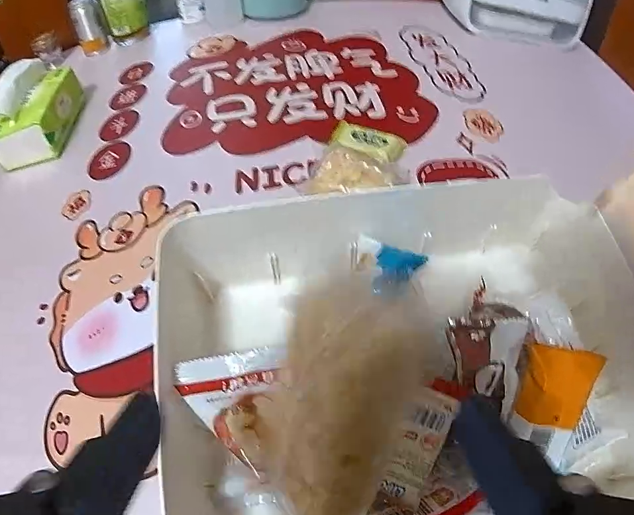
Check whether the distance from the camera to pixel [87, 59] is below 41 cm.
no
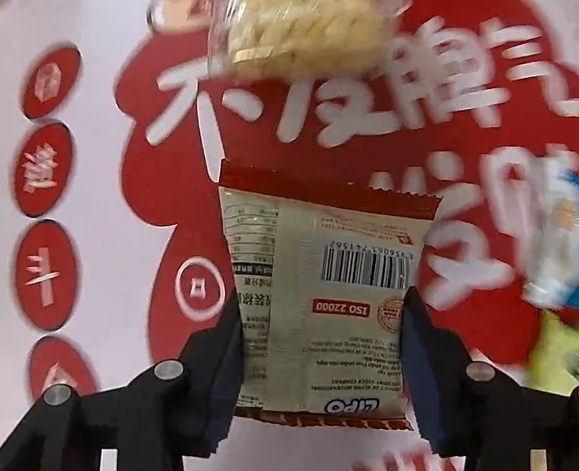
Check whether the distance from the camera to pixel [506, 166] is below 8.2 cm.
no
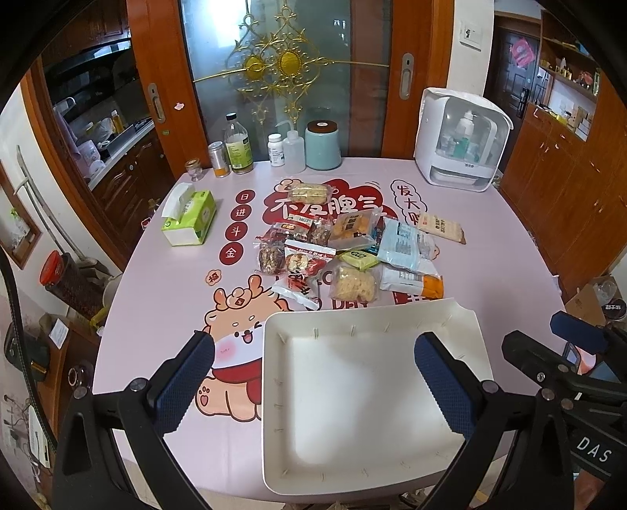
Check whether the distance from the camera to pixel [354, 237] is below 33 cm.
no
